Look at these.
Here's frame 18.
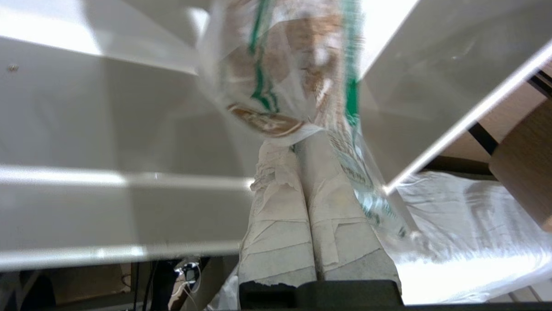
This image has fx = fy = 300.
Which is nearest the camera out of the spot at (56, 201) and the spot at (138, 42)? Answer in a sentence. Looking at the spot at (56, 201) and the spot at (138, 42), what sits nearer the lens is the spot at (56, 201).
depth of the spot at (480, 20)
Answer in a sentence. The spot at (480, 20) lies at roughly 0.275 m from the camera.
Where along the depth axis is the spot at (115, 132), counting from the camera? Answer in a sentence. The image puts the spot at (115, 132) at a depth of 0.260 m.
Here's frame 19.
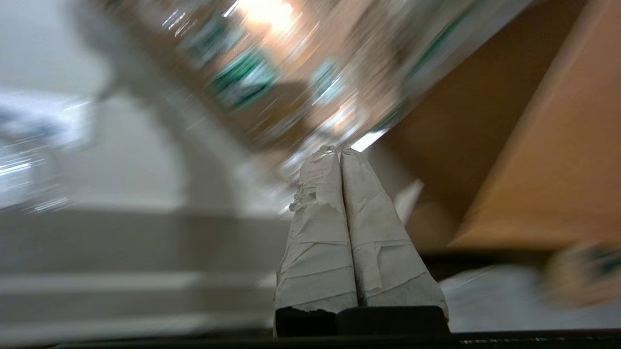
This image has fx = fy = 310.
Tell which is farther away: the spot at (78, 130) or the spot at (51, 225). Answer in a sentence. From the camera's viewpoint, the farther of the spot at (78, 130) and the spot at (51, 225) is the spot at (51, 225).
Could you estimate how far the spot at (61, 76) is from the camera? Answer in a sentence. The camera is separated from the spot at (61, 76) by 0.365 m.
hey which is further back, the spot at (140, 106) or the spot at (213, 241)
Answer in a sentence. Comparing the spot at (213, 241) and the spot at (140, 106), the more distant object is the spot at (213, 241).
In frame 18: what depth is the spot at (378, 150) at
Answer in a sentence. The distance from the camera to the spot at (378, 150) comes out to 0.382 m.
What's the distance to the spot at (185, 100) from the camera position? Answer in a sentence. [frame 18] The distance from the camera to the spot at (185, 100) is 0.316 m.
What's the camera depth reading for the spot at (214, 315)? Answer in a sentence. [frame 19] The z-distance from the camera to the spot at (214, 315) is 0.409 m.
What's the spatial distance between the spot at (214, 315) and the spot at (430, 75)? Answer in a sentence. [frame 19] A straight line from the spot at (214, 315) to the spot at (430, 75) would be 0.379 m long.
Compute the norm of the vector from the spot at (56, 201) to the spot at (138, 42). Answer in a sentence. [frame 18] distance from the spot at (56, 201) to the spot at (138, 42) is roughly 0.174 m
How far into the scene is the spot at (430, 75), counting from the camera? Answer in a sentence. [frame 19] The spot at (430, 75) has a depth from the camera of 0.241 m.
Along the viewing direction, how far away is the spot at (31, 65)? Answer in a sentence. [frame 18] In camera coordinates, the spot at (31, 65) has a depth of 0.266 m.
